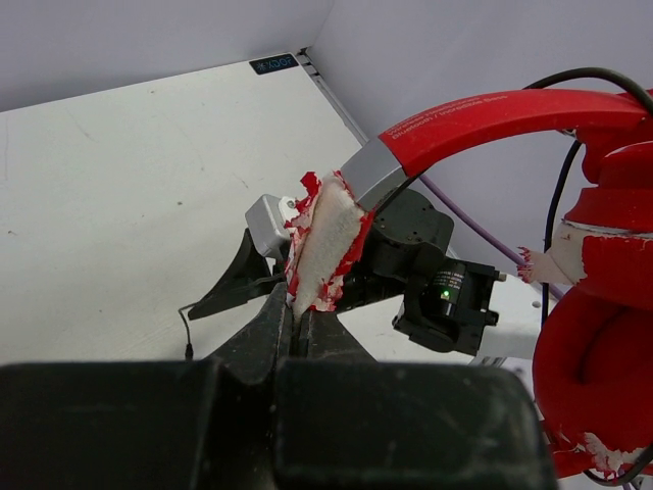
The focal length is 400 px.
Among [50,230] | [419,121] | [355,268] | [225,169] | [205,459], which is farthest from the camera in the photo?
[225,169]

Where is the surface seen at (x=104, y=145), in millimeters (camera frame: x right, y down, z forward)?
(-312, -150, 578)

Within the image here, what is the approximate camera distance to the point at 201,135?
2.155ft

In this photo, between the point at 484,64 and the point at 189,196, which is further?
the point at 484,64

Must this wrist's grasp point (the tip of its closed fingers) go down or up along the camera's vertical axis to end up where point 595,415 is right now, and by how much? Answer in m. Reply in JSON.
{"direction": "down", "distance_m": 0.041}

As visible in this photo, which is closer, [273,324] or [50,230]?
[273,324]

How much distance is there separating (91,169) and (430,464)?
0.632 m

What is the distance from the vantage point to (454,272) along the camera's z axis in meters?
0.364

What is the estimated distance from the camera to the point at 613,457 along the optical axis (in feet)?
0.449

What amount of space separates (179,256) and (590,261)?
52.1 cm

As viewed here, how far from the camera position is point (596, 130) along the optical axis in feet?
0.373

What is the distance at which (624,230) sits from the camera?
0.381 feet

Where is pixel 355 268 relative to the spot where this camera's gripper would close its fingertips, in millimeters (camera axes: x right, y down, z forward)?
(38, 1, 207)

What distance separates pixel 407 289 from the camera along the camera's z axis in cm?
34.5

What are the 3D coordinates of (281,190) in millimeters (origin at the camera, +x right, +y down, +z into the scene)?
(-64, -99, 682)

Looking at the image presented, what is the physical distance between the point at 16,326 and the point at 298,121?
0.547 meters

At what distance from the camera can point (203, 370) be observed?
4.1 cm

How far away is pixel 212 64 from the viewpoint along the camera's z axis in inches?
28.46

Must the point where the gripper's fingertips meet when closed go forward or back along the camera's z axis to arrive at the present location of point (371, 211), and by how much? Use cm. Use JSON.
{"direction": "back", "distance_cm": 4.1}

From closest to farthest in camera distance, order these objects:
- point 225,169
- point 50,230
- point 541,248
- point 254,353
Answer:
point 254,353 < point 50,230 < point 225,169 < point 541,248

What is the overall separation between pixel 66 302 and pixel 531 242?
0.740 metres

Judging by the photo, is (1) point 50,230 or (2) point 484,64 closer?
(1) point 50,230

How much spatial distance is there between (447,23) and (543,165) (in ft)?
0.934

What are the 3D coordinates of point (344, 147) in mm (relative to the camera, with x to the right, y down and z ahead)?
(50, -199, 787)

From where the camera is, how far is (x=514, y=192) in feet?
2.325

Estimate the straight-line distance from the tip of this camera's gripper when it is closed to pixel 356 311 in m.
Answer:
0.512

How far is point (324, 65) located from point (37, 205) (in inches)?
24.59
